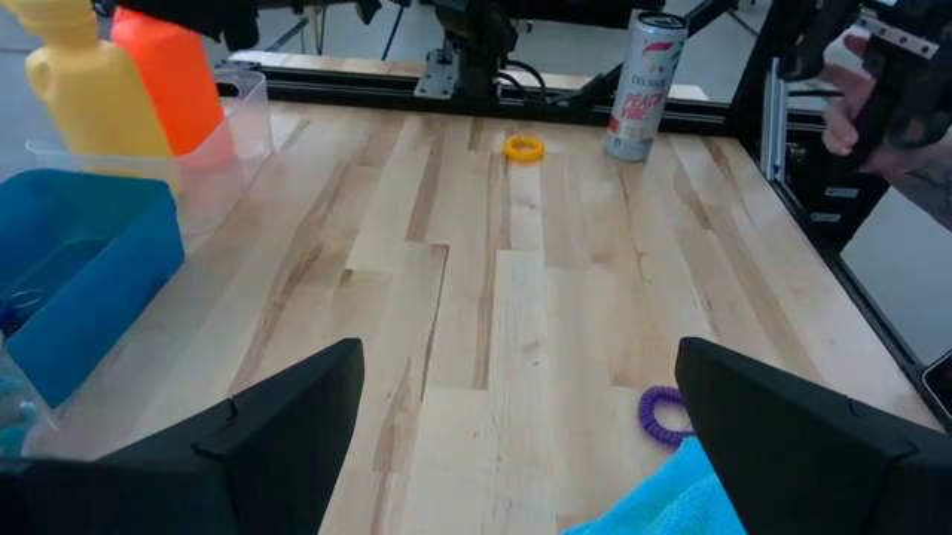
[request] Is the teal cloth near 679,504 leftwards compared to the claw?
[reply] no
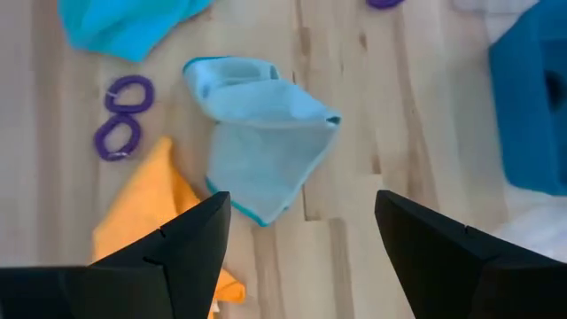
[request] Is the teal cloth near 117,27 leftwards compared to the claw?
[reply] yes
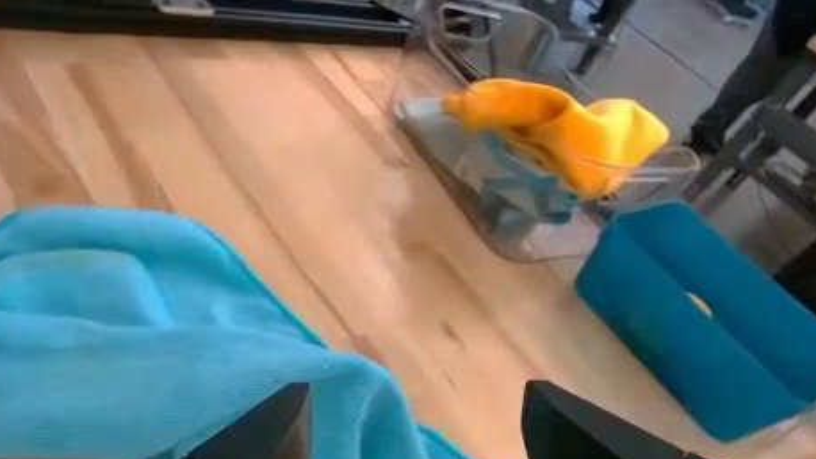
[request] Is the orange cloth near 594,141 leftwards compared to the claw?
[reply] no
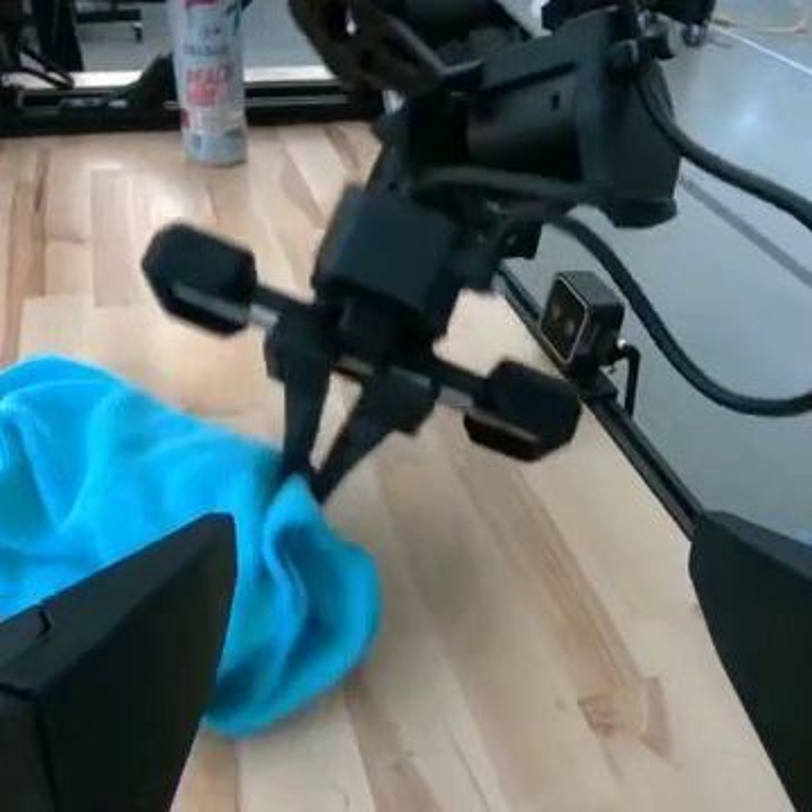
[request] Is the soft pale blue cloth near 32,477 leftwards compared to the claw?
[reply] yes
